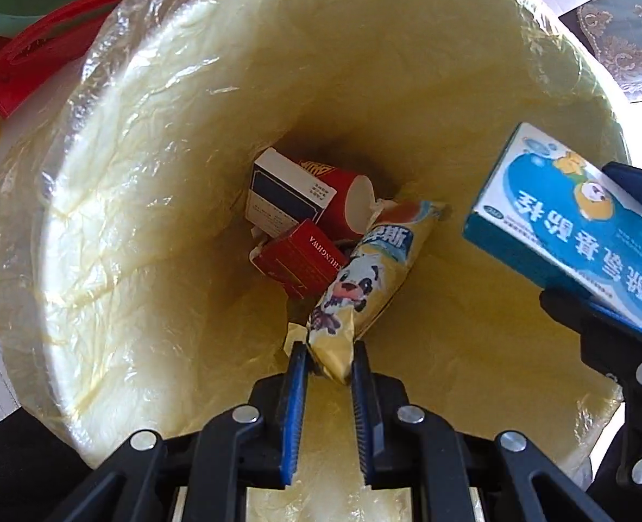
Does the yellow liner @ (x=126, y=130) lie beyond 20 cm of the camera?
No.
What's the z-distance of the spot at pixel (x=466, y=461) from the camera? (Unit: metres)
0.060 m.
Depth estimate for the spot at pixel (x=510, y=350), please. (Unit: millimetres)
152 mm.
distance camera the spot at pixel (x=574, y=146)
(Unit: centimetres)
11.9 cm.
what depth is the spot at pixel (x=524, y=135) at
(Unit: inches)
3.6 in.
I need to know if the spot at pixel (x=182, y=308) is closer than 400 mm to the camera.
Yes.
